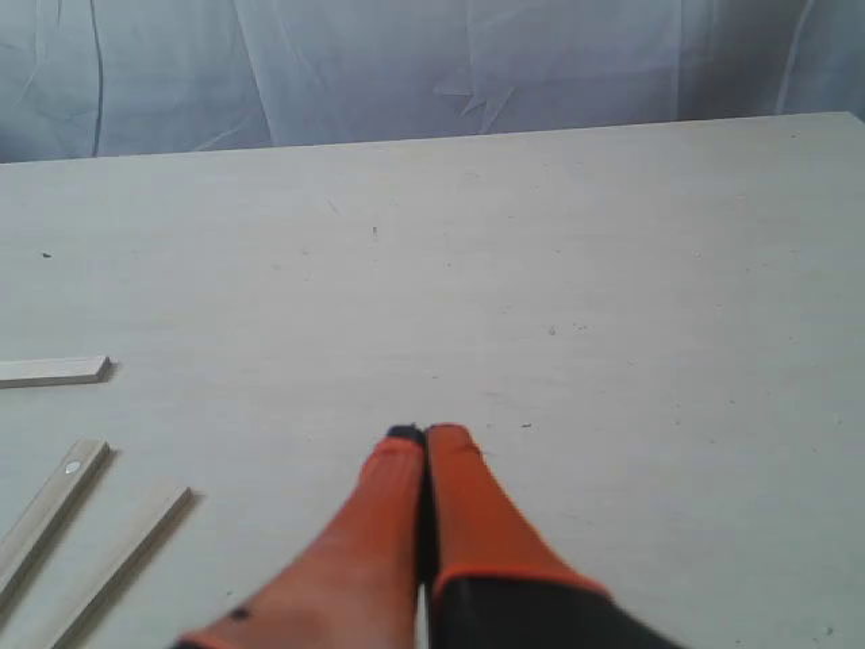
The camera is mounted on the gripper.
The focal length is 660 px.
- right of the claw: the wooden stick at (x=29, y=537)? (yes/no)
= no
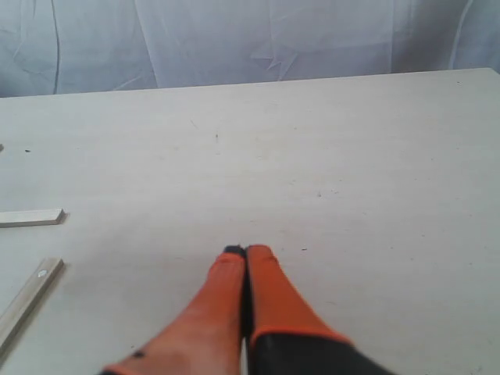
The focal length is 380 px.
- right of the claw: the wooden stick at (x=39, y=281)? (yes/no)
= no
